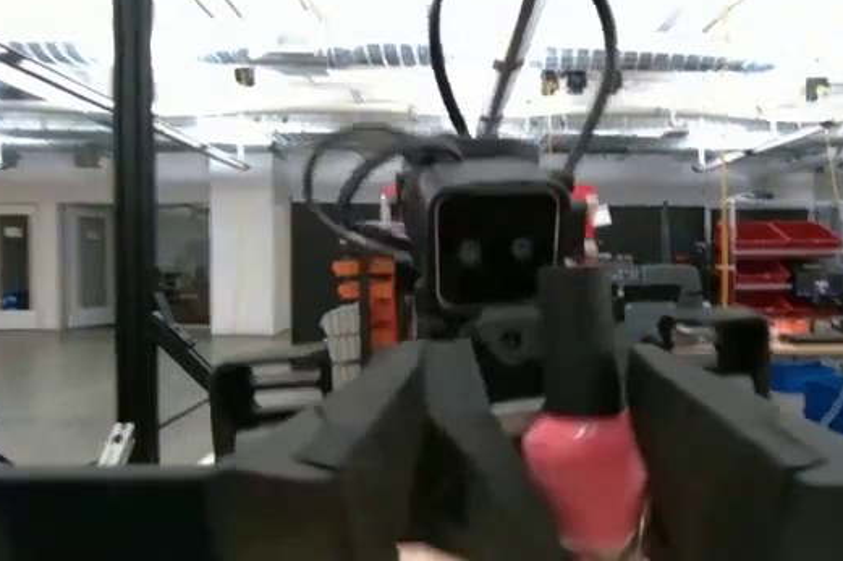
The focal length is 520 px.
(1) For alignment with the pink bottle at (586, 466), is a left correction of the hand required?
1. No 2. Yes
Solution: 1
